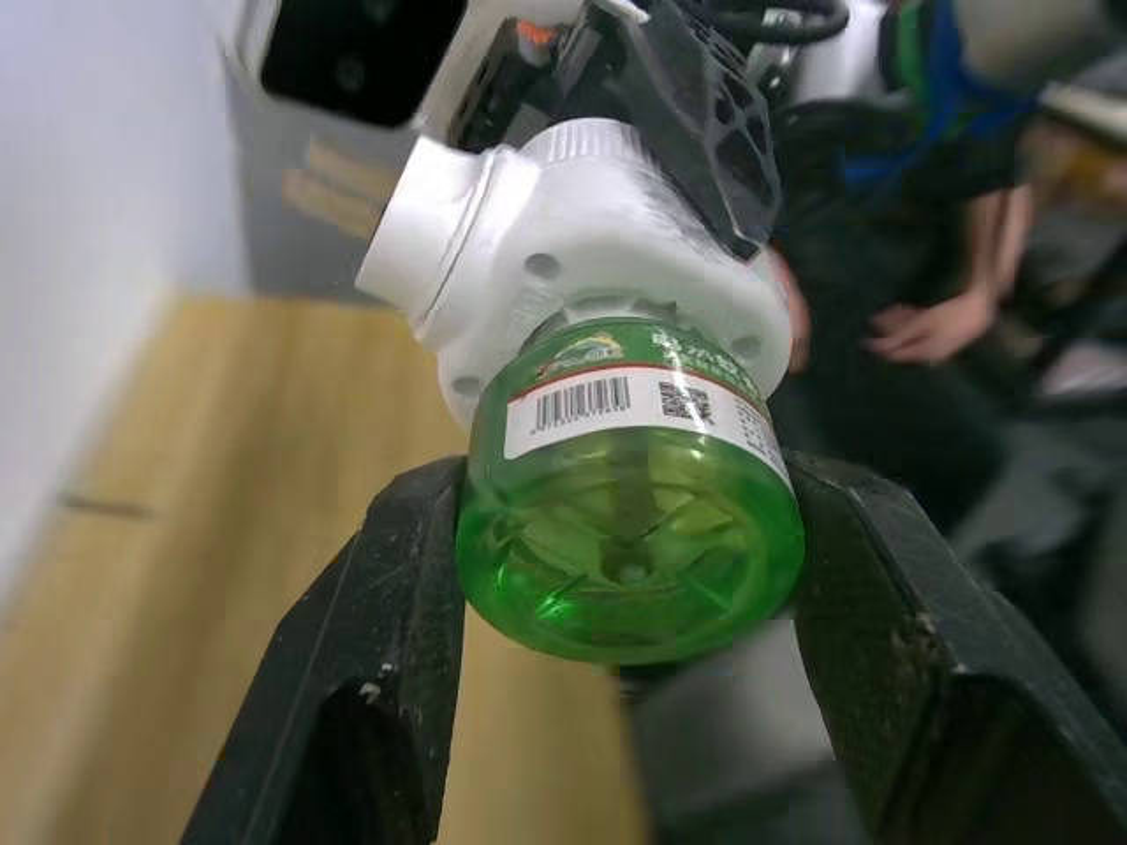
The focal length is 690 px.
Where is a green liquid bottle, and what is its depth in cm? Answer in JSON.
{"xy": [631, 527], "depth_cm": 8.1}
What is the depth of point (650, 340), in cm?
9.0
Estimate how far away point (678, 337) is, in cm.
9.3
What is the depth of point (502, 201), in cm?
10.4
